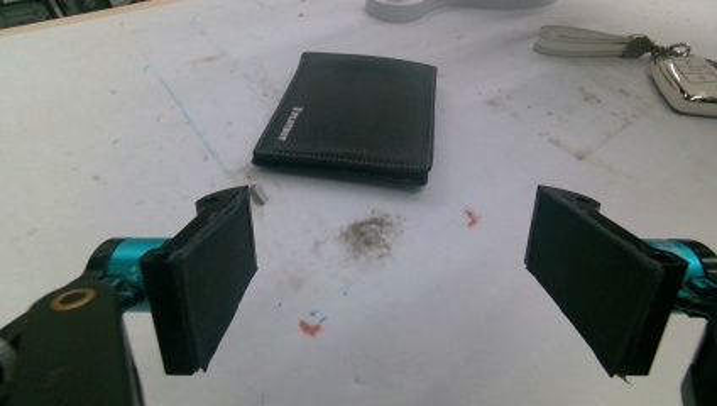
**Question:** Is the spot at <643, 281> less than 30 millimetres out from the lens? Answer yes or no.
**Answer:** no

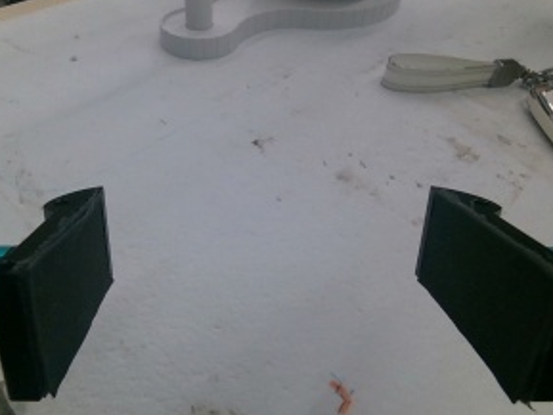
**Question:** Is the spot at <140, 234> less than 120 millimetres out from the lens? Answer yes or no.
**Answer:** no

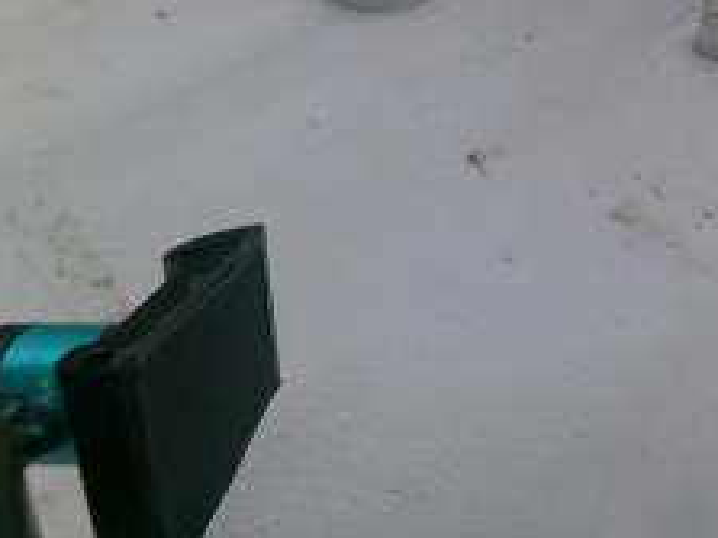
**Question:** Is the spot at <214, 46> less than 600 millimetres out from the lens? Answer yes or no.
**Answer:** yes

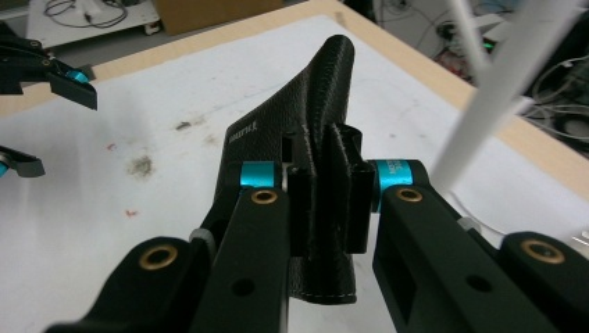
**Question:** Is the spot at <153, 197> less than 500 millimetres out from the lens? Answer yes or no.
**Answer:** yes

